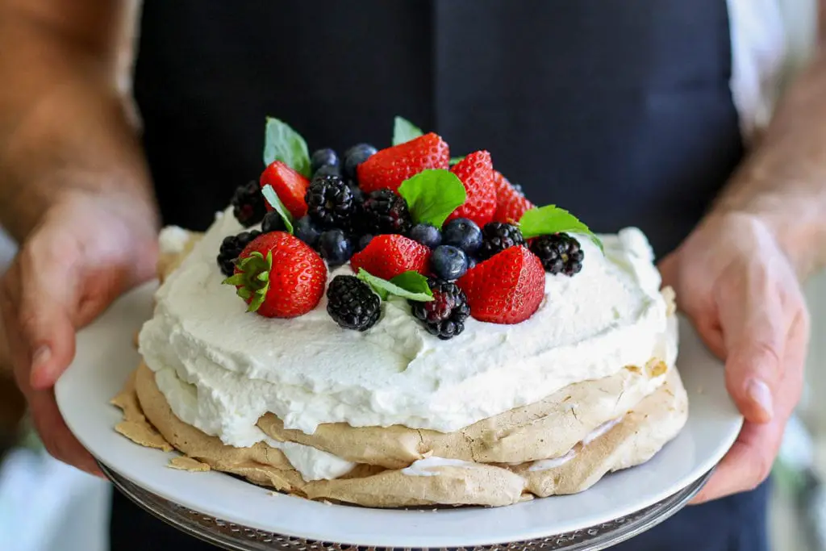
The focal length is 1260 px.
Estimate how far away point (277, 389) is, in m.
0.489
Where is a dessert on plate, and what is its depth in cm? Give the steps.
Location: (402, 334)
Edges: (150, 321), (675, 354)
Size in pixels = √((675 - 150)² + (354 - 321)²) = 526 px
Real size ≈ 21.2 cm
Distance from the camera = focal length × real size / size in pixels = 1260 × 21.2 / 526 = 50.8 cm
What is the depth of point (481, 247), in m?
0.528
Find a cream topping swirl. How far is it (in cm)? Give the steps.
Location: (396, 347)
Edges: (148, 364), (664, 331)
Size in pixels = √((664 - 148)² + (364 - 331)²) = 517 px
Real size ≈ 20.7 cm
Distance from the camera = focal length × real size / size in pixels = 1260 × 20.7 / 517 = 50.4 cm
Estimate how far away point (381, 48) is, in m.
0.670
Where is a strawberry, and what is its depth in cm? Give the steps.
Location: (279, 276)
Edges: (235, 266), (323, 285)
Size in pixels = √((323 - 235)² + (285 - 266)²) = 90 px
Real size ≈ 3.6 cm
Distance from the camera = focal length × real size / size in pixels = 1260 × 3.6 / 90 = 50.4 cm
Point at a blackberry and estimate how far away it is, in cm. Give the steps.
Location: (443, 310)
Edges: (440, 280), (444, 340)
Size in pixels = √((444 - 440)² + (340 - 280)²) = 60 px
Real size ≈ 2.4 cm
Distance from the camera = focal length × real size / size in pixels = 1260 × 2.4 / 60 = 50.4 cm
